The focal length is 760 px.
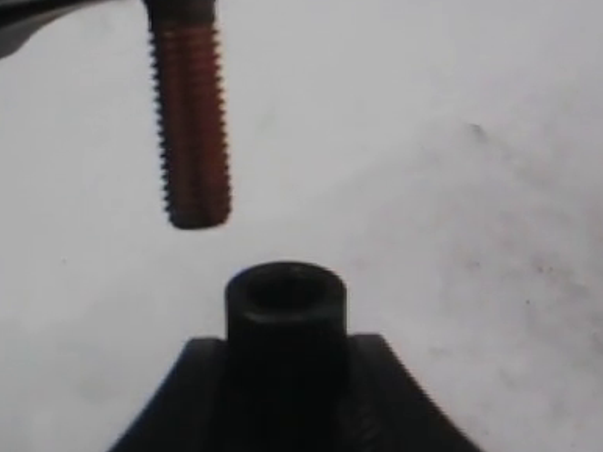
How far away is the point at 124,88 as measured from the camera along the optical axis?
0.505 meters

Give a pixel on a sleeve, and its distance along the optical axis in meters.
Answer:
[283,310], 0.108 meters

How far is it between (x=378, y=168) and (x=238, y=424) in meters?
0.296

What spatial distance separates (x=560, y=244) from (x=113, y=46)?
35.0 centimetres

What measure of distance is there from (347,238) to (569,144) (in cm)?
11.8

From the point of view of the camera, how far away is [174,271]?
388mm

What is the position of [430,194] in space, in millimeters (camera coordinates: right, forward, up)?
(64, 379, 16)

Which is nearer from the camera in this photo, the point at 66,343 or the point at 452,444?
the point at 452,444

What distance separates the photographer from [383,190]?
0.389m

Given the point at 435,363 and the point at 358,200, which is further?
the point at 358,200

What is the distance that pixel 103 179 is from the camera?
449 mm

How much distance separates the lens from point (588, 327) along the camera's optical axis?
314 mm

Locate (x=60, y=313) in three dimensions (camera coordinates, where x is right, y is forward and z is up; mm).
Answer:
(-123, 389, -44)

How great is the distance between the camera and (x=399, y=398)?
0.314ft

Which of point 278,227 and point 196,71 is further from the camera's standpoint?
point 278,227

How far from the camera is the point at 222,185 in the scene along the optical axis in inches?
4.03

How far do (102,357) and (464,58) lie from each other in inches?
10.14

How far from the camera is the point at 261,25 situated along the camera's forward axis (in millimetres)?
512
